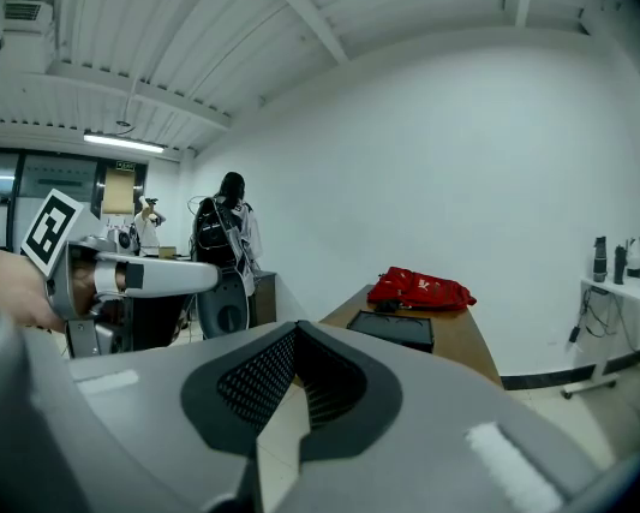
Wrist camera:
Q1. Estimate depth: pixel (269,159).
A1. 164.4 cm

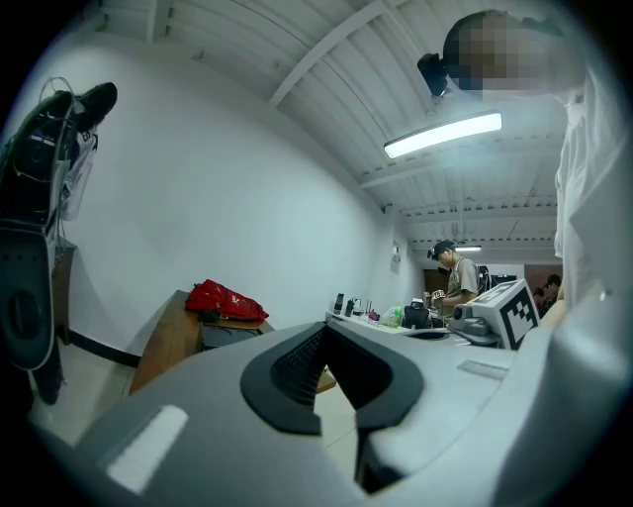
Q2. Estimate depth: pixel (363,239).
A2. 227.3 cm

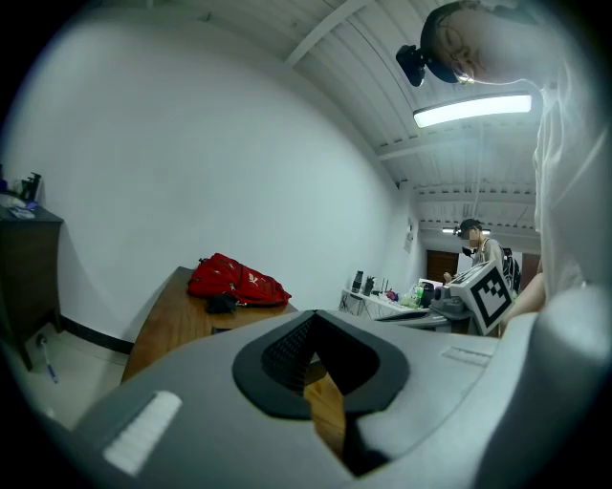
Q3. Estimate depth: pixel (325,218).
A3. 128.9 cm

